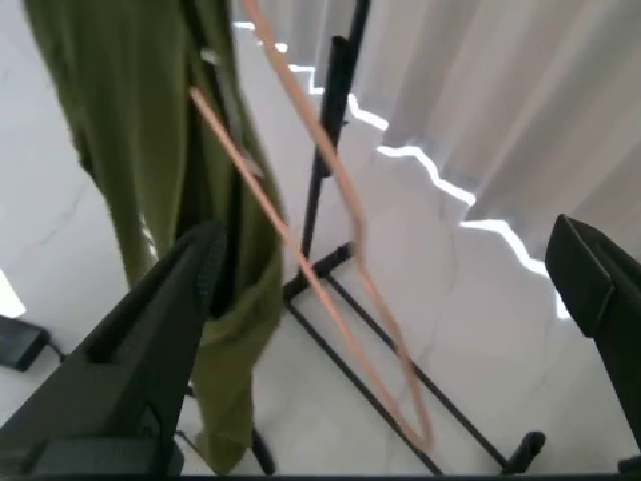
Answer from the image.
extra depth of the surface at (16, 68) over the surface at (6, 230): 13.3 inches
viewer distance to the surface at (75, 279): 44.3 inches
distance camera to the surface at (415, 382): 41.9 inches
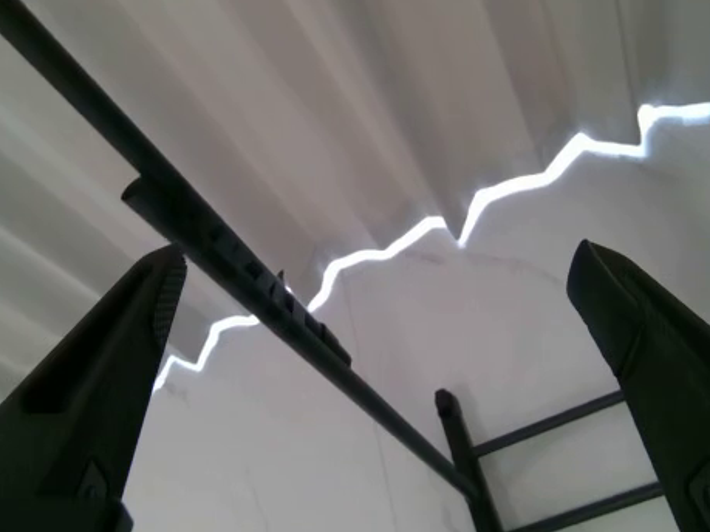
viewer distance to the surface at (297, 364): 45.8 inches
distance camera to the surface at (599, 291): 7.5 inches
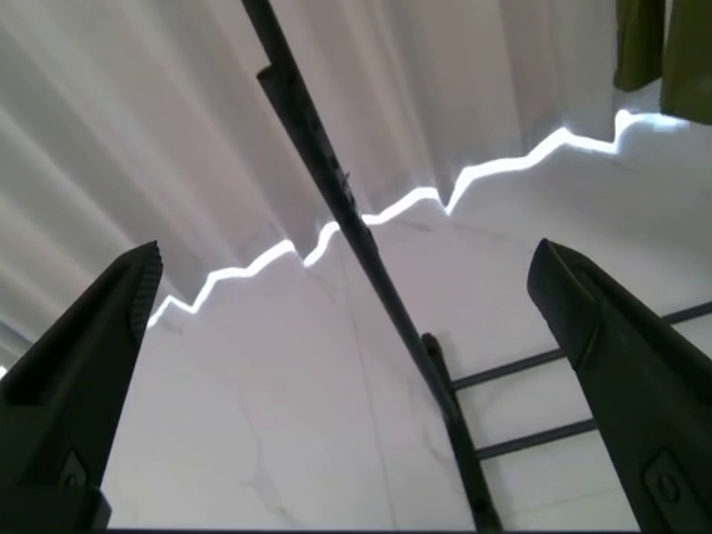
viewer distance to the surface at (537, 209): 46.5 inches
distance camera to the surface at (233, 341): 48.1 inches
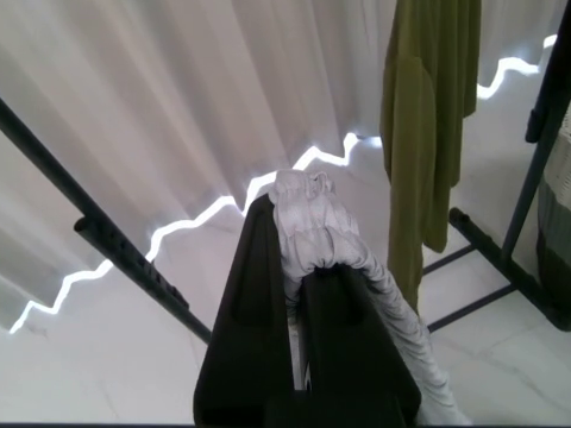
viewer distance to the surface at (509, 186): 48.5 inches
distance camera to the surface at (105, 138): 41.8 inches
